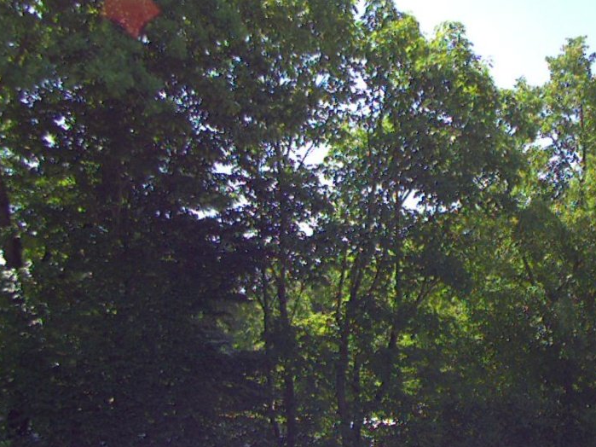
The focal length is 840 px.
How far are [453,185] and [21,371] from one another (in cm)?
712

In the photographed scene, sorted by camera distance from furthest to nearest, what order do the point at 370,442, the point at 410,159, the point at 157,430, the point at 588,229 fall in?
the point at 588,229 → the point at 370,442 → the point at 410,159 → the point at 157,430

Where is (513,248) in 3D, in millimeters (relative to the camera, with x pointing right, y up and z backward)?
(4416, -499, -17171)

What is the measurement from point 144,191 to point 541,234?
24.9 feet

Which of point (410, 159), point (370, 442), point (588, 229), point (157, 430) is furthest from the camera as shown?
point (588, 229)

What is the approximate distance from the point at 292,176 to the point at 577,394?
7.69m

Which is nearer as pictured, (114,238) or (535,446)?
(114,238)

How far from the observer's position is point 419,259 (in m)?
13.7

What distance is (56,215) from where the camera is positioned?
12.1 meters

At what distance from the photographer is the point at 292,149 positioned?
46.4ft

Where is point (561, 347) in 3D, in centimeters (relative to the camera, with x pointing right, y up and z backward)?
(518, -234, -1629)

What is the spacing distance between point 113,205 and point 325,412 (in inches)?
262

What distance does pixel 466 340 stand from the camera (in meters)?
16.1

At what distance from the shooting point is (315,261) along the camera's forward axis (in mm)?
12171

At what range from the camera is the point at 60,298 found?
40.6ft

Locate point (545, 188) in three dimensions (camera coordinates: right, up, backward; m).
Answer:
(5.12, 0.70, -17.56)

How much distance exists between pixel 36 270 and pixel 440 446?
7664mm

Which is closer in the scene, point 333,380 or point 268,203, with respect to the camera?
point 268,203

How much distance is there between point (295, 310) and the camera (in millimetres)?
16182

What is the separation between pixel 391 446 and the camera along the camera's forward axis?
14282mm

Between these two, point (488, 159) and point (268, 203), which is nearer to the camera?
point (268, 203)

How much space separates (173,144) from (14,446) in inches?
198

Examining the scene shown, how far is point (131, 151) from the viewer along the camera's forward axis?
452 inches
